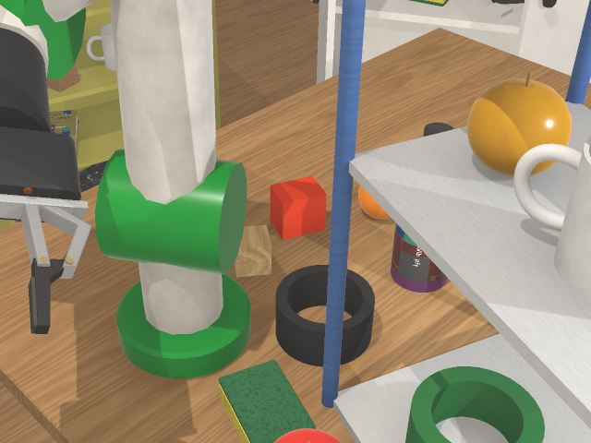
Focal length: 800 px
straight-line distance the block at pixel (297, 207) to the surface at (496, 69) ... 55.9 cm.
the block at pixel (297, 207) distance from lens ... 92.7 cm.
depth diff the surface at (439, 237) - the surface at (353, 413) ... -21.5 cm.
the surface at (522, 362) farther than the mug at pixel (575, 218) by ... 32.4 cm.
